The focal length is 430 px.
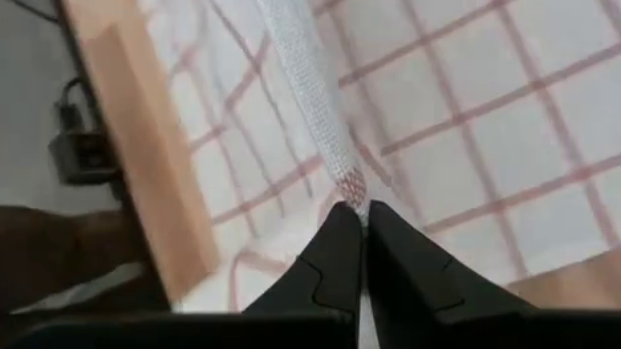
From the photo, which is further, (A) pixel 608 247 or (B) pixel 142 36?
(B) pixel 142 36

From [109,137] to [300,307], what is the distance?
418 mm

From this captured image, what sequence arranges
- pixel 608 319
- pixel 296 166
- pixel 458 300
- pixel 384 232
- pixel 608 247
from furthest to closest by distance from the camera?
pixel 296 166, pixel 608 247, pixel 384 232, pixel 458 300, pixel 608 319

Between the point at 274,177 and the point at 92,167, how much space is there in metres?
0.17

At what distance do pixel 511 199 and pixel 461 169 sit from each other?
0.04 meters

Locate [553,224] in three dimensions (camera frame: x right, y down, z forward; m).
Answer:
(0.158, 0.033, 0.273)

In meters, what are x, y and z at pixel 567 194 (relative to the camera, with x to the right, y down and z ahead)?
(0.165, 0.013, 0.269)

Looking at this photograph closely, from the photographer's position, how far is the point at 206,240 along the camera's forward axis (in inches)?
15.24

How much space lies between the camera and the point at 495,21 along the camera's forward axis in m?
0.28

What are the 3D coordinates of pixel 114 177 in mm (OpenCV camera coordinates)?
(-190, 2, 425)

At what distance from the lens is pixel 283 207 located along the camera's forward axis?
1.156 ft

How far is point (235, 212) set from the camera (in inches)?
14.73

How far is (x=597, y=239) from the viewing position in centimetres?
26.3

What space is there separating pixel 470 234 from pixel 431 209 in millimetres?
31

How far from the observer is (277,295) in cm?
6.3

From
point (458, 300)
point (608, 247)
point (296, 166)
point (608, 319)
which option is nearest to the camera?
point (608, 319)

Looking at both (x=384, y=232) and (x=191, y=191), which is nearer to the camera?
(x=384, y=232)

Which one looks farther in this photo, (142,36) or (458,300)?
(142,36)

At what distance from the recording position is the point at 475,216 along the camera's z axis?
0.29m

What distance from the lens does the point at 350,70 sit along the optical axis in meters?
0.33

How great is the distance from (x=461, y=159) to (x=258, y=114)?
168 millimetres

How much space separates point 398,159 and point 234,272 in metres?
0.17

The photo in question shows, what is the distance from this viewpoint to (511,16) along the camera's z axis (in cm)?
28.1
